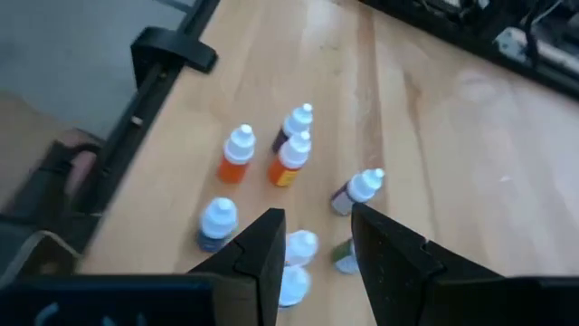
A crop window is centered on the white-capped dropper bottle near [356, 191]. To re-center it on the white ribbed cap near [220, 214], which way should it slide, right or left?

Left.

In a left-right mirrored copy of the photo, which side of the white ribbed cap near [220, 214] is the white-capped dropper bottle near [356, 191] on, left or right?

Left.

